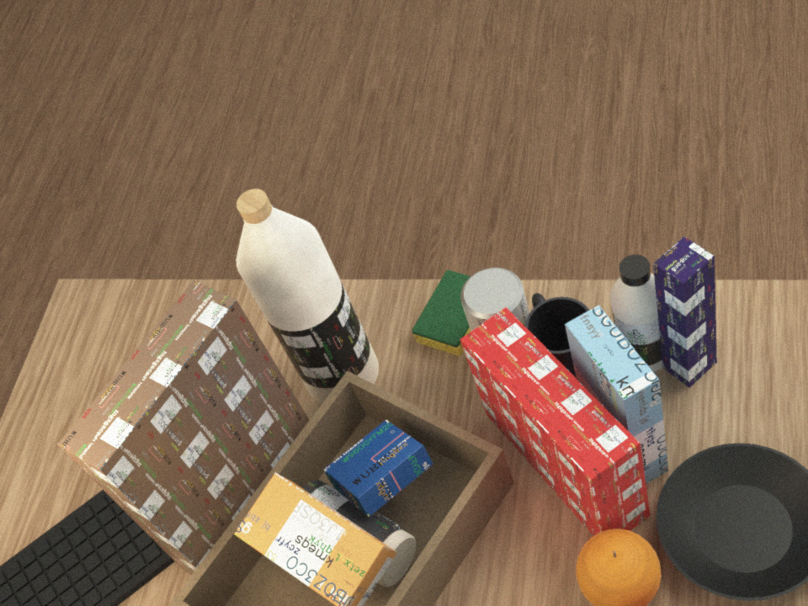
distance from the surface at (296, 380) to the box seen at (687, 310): 46.8 cm
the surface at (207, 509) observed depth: 110.5 cm
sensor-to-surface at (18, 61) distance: 313.2 cm
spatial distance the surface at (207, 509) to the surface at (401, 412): 22.3 cm
